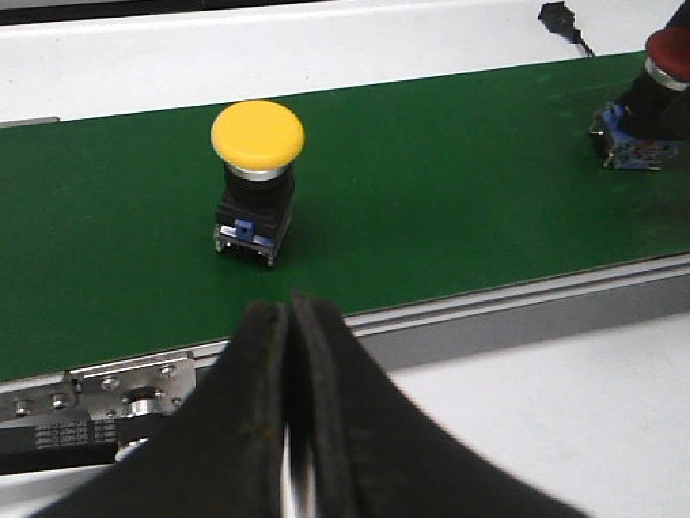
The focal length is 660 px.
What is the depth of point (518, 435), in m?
0.341
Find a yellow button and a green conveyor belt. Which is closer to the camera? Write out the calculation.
Yellow button: pixel (258, 135), depth ≈ 25.9 cm
Green conveyor belt: pixel (59, 249), depth ≈ 31.8 cm
Depths: 25.9 < 31.8
Closer to the camera: yellow button
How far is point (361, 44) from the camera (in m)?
0.536
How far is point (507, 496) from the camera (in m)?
0.062
